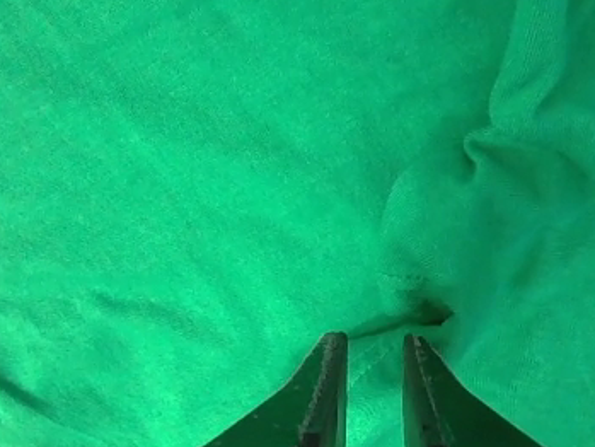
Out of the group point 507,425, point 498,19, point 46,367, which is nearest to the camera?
point 507,425

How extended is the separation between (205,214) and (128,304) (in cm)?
4.1

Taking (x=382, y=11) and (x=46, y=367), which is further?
(x=46, y=367)

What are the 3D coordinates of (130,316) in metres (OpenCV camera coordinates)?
(-0.049, 0.028, 0.203)

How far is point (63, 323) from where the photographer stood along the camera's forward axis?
211 mm

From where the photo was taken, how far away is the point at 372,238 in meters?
0.173

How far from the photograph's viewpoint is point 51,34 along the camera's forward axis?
16.9 centimetres

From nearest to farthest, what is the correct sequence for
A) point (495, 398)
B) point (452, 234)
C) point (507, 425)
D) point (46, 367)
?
1. point (507, 425)
2. point (452, 234)
3. point (495, 398)
4. point (46, 367)

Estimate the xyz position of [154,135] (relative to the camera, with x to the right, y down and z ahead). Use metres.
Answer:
(-0.035, -0.022, 0.174)

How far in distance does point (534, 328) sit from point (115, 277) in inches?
4.73

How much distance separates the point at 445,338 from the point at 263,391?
0.062 metres

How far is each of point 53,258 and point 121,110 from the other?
5.4 cm

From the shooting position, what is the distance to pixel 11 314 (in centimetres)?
21.4

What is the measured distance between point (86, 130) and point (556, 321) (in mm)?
134

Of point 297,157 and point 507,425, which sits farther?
point 297,157

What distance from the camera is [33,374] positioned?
22.2cm

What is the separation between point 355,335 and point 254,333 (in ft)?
0.098

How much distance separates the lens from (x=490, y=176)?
6.12 inches

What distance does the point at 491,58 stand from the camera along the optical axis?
0.479 feet

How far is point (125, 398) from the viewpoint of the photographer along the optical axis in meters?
0.219

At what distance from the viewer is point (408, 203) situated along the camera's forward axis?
0.164 meters

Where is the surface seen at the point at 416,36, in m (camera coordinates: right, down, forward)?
(0.027, -0.041, 0.148)
